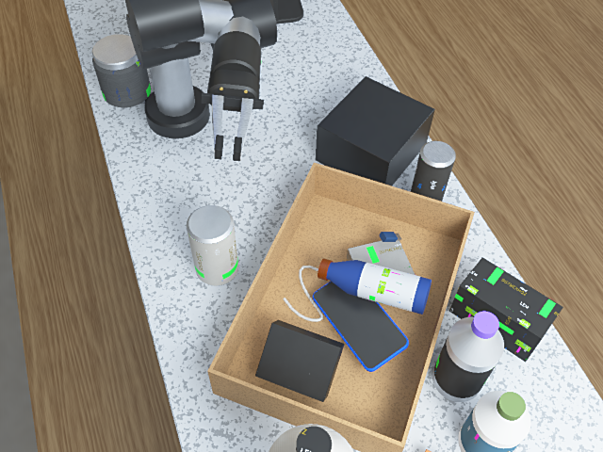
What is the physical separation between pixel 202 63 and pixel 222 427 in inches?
28.52

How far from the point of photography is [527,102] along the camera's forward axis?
6.905 feet

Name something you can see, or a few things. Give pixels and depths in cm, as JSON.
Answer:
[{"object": "jar", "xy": [120, 72], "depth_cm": 114.3}, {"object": "can", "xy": [433, 169], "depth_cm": 97.8}, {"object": "box", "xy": [300, 360], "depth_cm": 87.0}]

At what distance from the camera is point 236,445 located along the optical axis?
33.74 inches

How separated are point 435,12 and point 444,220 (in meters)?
1.560

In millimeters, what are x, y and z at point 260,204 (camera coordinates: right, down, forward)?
(-68, -35, 1089)

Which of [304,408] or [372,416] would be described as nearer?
[304,408]

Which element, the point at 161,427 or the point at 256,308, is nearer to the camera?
the point at 256,308

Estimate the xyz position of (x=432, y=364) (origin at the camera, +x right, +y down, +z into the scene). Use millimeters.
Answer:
(185, 196, 928)

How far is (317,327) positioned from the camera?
0.956 m

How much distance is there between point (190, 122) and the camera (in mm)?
1150

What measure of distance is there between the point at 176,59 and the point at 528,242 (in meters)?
1.134

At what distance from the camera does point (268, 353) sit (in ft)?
2.884

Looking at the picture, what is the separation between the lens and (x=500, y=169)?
1.938 meters

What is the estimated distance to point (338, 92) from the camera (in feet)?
4.095

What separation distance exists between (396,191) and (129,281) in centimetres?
91.7

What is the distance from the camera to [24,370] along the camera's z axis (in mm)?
1531

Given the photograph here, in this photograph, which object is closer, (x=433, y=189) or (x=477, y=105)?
(x=433, y=189)
